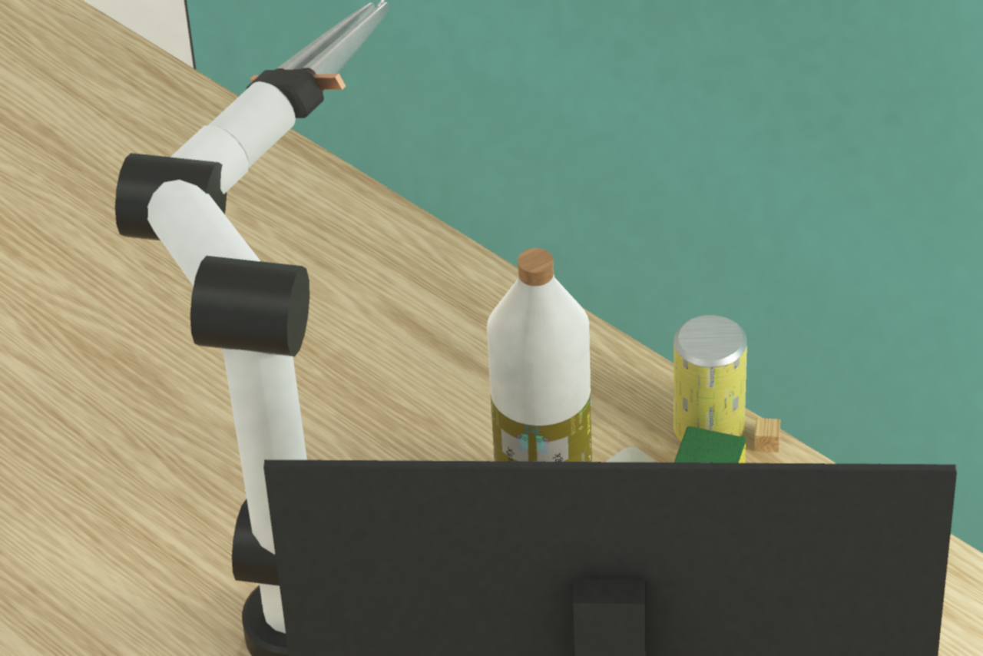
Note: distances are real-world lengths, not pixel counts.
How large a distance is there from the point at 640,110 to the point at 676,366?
49.2 cm

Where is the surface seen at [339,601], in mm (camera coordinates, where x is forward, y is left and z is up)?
(2398, 119, -214)

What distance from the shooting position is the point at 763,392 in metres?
3.319

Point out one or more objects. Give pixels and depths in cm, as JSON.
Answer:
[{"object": "block", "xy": [767, 435], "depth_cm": 281.4}, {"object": "can", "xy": [709, 376], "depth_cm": 275.4}]

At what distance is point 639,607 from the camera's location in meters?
2.346

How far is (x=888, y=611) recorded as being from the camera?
7.800 feet

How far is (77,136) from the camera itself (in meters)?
3.182

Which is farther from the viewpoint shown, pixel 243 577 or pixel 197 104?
pixel 197 104

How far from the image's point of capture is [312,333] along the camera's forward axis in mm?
2963

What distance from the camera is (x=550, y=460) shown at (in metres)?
2.684

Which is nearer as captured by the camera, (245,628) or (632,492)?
(632,492)

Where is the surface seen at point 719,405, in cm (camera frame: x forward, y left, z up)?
(278.2, -20.7, -7.0)

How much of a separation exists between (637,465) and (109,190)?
1010mm

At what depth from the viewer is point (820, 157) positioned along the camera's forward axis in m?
3.023

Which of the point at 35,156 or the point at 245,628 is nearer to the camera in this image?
the point at 245,628

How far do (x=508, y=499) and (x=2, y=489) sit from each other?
0.704m

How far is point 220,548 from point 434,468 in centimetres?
53.7

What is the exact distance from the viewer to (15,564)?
2767 millimetres
